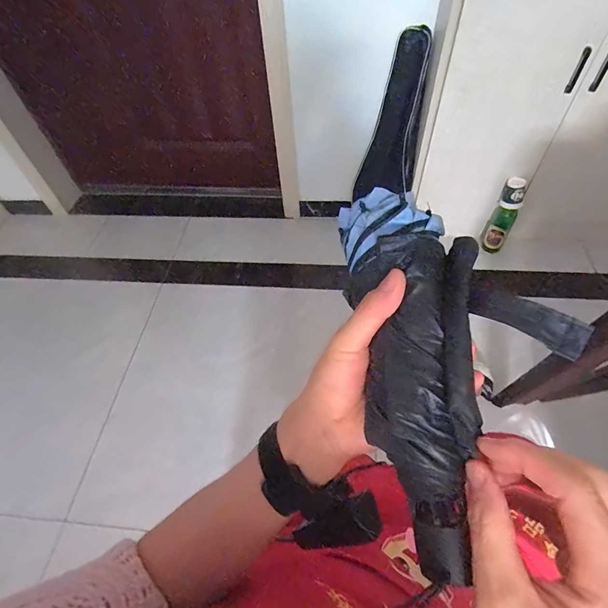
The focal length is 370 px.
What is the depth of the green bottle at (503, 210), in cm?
129.3
